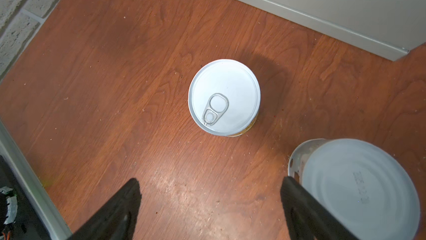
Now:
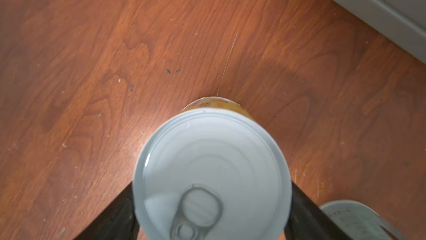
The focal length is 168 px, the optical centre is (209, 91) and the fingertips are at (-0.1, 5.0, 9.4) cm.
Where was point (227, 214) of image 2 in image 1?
[230, 107]
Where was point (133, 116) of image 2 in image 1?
[181, 91]
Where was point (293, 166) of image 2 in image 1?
[278, 116]
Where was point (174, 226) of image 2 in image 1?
[205, 113]
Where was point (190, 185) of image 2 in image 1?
[214, 94]
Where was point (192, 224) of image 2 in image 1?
[213, 112]
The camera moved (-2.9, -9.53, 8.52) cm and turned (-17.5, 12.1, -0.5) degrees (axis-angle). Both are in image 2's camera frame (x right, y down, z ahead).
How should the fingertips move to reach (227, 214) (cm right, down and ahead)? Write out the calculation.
Same point in image 1: (230, 107)
Lens distortion: small
Corrected for the turn = (230, 107) rotated by (17.5, -12.1, 0.5) degrees = (194, 55)
Shift in y = 55 - 214 = -159 px
Pixels from centre = 55 - 91 = -36 px
Depth = (focal length · move down - pixels from centre · move ahead) / shift = (168 · (-9.53) - (-36) · 8.52) / (-159) = (-1601.04 - (-306.72)) / (-159) = -1294.32 / (-159) = 8.1 cm
Right of the camera ≈ 0.9 cm
Down from the camera ≈ 5.6 cm
From the fingertips = (right, down, depth) - fingertips = (0.9, 5.6, 8.1) - (-0.1, 5.0, 9.4) = (1.0, 0.6, -1.3) cm
If I closed now, would that point be between the fingertips? yes
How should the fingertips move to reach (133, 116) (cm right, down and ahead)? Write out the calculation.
Same point in image 1: (181, 91)
Lens distortion: small
Corrected for the turn = (181, 91) rotated by (17.5, -12.1, 0.5) degrees = (140, 36)
Shift in y = 36 - 116 = -80 px
Pixels from centre = 36 - 91 = -55 px
Depth = (focal length · move down - pixels from centre · move ahead) / shift = (168 · (-9.53) - (-55) · 8.52) / (-80) = (-1601.04 - (-468.6)) / (-80) = -1132.44 / (-80) = 14.2 cm
Right of the camera = (x - centre x) · depth / focal length = (133 - 209) · 14.2 / 168 = -6.4 cm
Down from the camera = (y - centre y) · depth / focal length = (116 - 91) · 14.2 / 168 = 2.1 cm
From the fingertips = (right, down, depth) - fingertips = (-6.4, 2.1, 14.2) - (-0.1, 5.0, 9.4) = (-6.3, -2.9, 4.8) cm
If I closed now, would that point be between the fingertips? no
